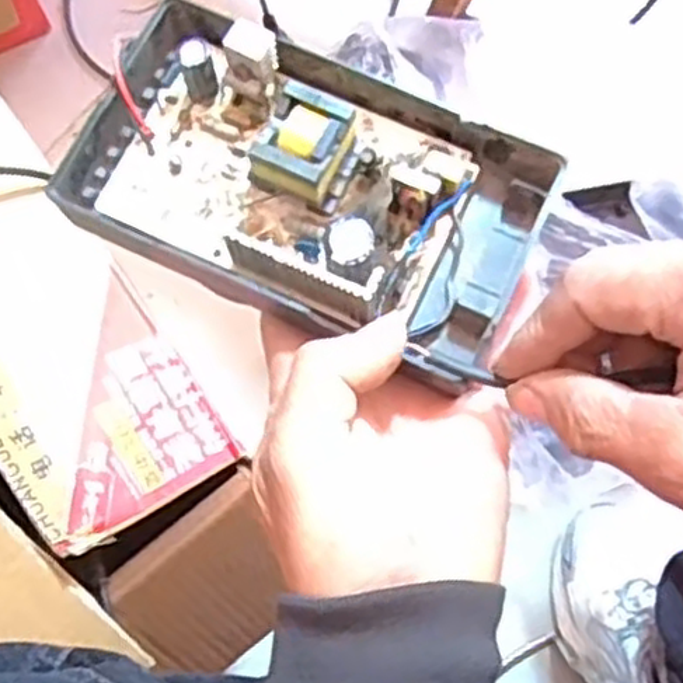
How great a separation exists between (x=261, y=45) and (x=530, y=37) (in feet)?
1.998

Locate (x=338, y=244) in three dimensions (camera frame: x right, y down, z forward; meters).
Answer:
(-0.001, -0.033, 0.320)

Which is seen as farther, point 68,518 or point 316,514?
point 68,518

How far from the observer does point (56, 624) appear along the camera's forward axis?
457mm

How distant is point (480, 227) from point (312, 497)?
132 millimetres

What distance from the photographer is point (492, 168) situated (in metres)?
0.361

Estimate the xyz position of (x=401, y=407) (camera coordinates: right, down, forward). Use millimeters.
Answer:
(21, 23, 335)

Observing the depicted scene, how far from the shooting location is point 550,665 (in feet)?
2.477

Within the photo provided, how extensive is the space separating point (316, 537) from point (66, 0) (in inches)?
28.96

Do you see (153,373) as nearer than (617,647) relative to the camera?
Yes

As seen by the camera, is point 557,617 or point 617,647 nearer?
point 617,647

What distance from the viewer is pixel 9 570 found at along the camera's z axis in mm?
462

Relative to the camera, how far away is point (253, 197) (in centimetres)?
35.5

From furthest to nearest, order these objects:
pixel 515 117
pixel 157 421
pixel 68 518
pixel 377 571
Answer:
pixel 515 117 → pixel 157 421 → pixel 68 518 → pixel 377 571

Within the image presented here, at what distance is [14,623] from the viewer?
18.12 inches

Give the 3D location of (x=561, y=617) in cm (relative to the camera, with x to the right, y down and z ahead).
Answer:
(17.5, 22.0, 74.8)

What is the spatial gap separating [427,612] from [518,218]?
6.07 inches

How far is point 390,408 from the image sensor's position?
33.4 centimetres

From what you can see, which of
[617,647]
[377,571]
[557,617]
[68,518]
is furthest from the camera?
[557,617]

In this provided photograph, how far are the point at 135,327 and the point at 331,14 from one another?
0.474 metres

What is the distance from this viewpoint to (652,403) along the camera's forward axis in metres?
0.269

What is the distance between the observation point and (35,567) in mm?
461
